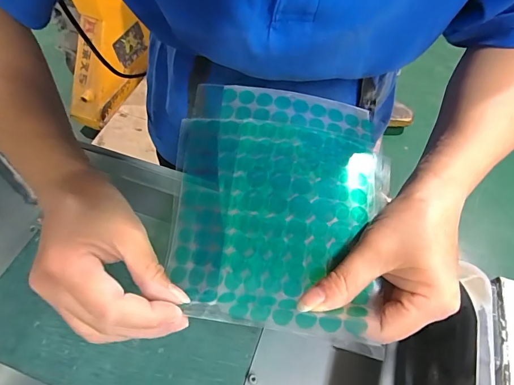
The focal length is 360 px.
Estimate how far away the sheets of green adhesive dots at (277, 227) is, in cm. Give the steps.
Edges: (277, 90), (277, 329)
Real size ≈ 15.8 cm
Size in pixels = 329 - 90 = 239 px
Distance from the camera = focal length × real size / size in pixels = 360 × 15.8 / 239 = 23.8 cm
